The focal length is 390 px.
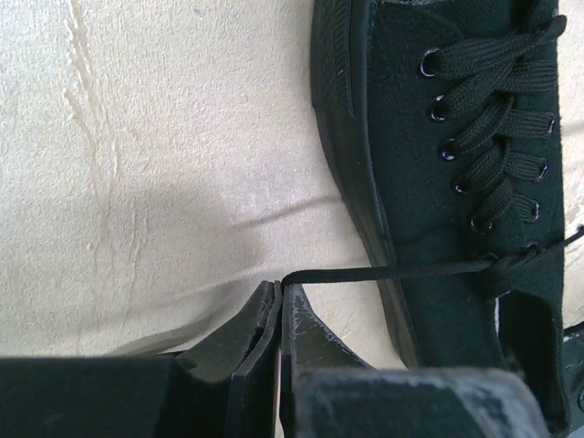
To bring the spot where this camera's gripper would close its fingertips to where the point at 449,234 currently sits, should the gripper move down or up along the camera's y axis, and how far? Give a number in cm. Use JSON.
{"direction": "up", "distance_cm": 2.1}

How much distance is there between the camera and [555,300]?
159mm

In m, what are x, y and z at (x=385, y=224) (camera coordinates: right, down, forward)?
(0.035, 0.002, 0.147)

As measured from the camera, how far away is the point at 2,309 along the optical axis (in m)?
0.13

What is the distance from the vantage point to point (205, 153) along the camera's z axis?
0.14 metres

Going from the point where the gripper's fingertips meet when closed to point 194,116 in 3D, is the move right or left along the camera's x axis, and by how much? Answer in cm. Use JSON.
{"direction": "left", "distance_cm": 3.0}

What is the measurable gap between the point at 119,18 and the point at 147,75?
0.66 inches

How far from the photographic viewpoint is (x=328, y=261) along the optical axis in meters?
0.18

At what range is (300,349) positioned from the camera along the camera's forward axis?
0.08 m

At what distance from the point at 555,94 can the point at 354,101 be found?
7.1 cm

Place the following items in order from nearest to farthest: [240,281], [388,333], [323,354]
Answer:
[323,354] < [240,281] < [388,333]

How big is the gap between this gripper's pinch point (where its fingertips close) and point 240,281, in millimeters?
24

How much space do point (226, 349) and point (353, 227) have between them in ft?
0.36

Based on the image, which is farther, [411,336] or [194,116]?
[411,336]

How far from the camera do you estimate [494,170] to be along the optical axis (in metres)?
0.14

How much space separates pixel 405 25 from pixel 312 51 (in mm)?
35

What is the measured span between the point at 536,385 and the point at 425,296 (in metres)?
0.07

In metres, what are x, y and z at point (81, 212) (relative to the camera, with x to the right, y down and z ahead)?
(-0.069, -0.002, 0.130)

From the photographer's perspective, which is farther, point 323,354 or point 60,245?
point 60,245

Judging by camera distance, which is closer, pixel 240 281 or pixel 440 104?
pixel 440 104

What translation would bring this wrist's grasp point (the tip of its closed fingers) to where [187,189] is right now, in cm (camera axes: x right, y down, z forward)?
(-3.4, -3.7, -0.7)

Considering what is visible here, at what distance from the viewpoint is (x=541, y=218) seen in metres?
0.15

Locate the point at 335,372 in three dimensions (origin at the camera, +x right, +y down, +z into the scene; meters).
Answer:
(0.004, 0.013, 0.033)

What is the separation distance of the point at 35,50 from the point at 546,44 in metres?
0.16

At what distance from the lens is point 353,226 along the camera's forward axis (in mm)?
178

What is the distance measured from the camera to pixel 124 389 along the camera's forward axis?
0.105 feet

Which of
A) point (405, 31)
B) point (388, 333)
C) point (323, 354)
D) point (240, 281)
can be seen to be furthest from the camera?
point (388, 333)
